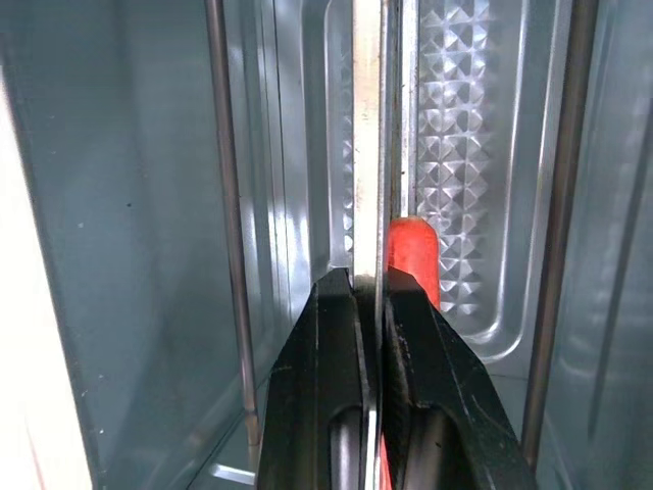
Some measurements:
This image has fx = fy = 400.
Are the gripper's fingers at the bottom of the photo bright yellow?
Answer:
No, the gripper's fingers are black.
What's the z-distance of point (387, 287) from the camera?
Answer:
75 millimetres
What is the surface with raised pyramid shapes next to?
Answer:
It is next to a long, narrow strip that runs down the middle of the view.
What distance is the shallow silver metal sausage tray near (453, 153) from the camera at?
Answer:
290 millimetres
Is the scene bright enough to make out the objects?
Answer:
Yes, it's well lit.
